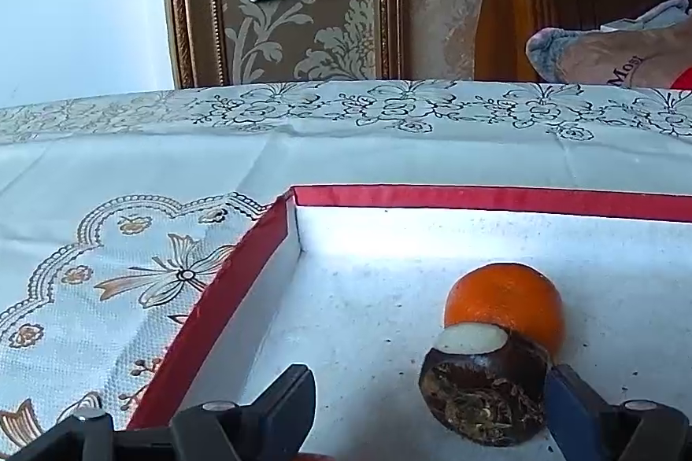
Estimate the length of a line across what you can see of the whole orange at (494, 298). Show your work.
Physical span ≈ 4.0 cm
Edge pixels: (453, 286), (563, 318)
Span in pixels = √((563 − 453)² + (318 − 286)²) = 115 px
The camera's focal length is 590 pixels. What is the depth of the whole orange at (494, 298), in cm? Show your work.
Distance = focal length × physical span / span in pixels = 590 × 4.0 / 115 = 20.5 cm
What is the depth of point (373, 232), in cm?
27.1
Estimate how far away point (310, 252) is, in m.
0.276
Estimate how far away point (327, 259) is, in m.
0.274
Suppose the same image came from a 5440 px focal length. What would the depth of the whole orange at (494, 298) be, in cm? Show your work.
Distance = focal length × physical span / span in pixels = 5440 × 4.0 / 115 = 189.2 cm
